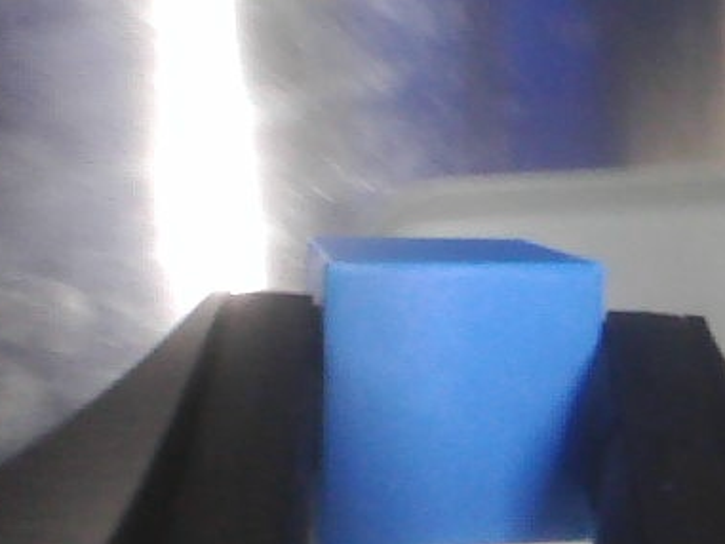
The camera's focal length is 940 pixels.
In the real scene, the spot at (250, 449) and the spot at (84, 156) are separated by 22.1 cm, point to point.
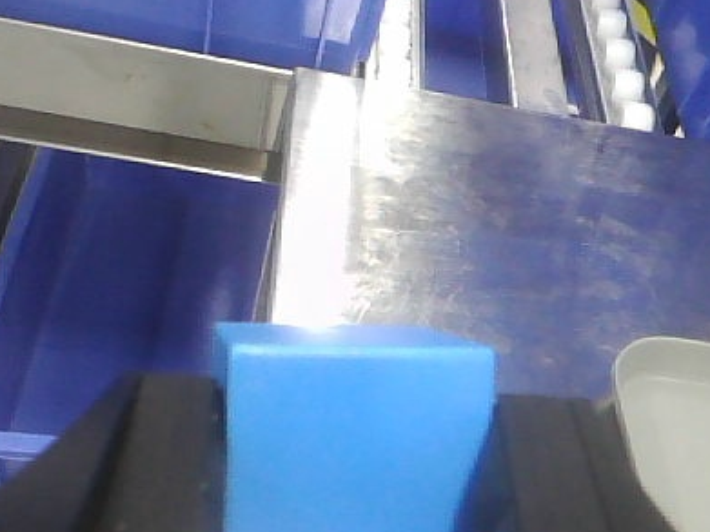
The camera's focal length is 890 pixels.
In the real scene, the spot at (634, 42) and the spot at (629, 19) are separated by 2.9 cm, point to point.
